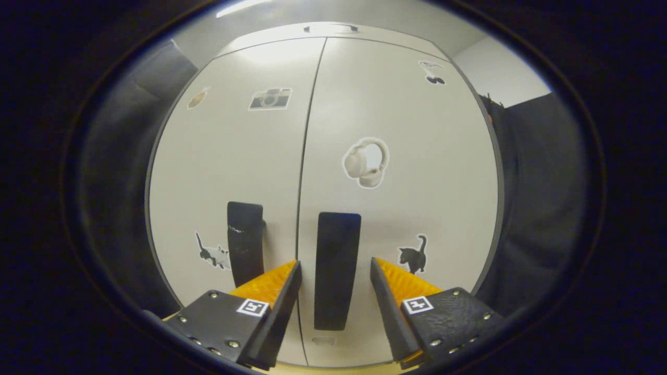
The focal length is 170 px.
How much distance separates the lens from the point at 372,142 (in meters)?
0.154

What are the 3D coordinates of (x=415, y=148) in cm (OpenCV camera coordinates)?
(8.4, -5.1, 15.4)

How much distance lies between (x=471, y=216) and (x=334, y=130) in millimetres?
196

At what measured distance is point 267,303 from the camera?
6.8 cm

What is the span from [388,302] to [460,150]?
19.5 cm

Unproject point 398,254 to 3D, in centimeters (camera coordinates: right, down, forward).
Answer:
(6.4, 7.2, 14.8)

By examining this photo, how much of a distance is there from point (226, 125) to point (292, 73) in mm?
112

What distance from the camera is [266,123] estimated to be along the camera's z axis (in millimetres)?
155

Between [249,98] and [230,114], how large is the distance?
3.3cm

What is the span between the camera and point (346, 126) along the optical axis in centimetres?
15.5

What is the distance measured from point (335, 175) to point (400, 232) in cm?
8.9

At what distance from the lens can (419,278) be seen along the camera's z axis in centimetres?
9.7

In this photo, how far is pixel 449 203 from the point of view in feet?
0.495

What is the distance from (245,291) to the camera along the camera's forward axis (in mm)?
80

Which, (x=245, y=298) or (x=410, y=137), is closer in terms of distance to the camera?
(x=245, y=298)

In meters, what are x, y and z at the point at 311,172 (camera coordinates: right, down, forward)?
(-0.021, -0.020, 0.152)

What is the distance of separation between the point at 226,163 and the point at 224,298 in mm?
149

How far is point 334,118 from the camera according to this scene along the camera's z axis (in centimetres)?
15.6

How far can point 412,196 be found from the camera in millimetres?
151

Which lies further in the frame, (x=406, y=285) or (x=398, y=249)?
(x=398, y=249)

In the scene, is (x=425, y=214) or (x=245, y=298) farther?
(x=425, y=214)
